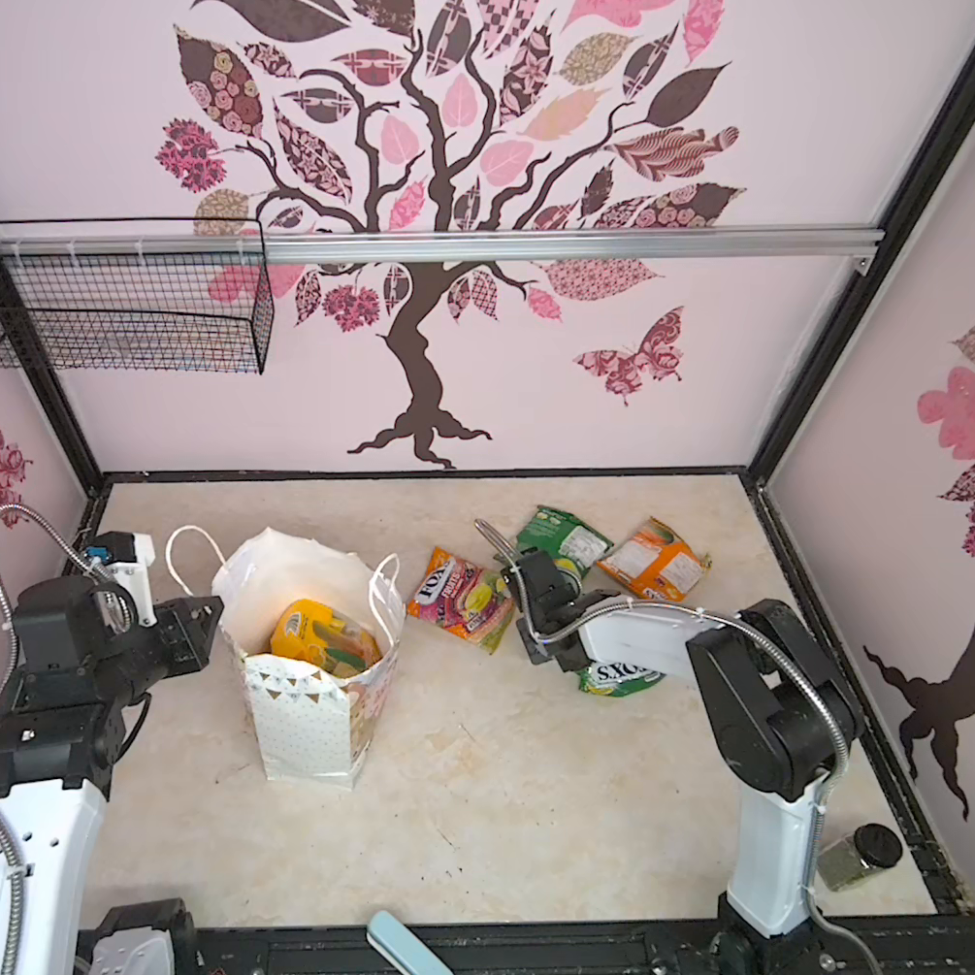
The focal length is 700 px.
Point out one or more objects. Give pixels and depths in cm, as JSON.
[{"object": "black wire basket", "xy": [200, 288], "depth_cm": 95.6}]
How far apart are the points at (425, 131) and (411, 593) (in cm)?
60.8
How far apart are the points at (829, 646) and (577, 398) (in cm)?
54.6
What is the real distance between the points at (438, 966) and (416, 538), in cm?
61.3
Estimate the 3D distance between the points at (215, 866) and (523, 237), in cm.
89.5
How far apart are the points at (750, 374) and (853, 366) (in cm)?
14.8
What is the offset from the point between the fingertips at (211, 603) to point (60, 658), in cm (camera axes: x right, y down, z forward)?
-5.8, 2.2, -21.4
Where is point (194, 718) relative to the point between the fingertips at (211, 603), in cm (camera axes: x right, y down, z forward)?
-7.5, 17.1, 19.6
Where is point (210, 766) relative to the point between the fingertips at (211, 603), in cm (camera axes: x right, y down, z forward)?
-4.4, 22.3, 15.6
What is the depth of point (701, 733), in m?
0.93
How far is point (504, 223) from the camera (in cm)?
94.3
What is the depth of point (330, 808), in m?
0.87
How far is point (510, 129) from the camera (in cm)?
84.7
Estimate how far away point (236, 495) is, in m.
1.20
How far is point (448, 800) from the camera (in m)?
0.88
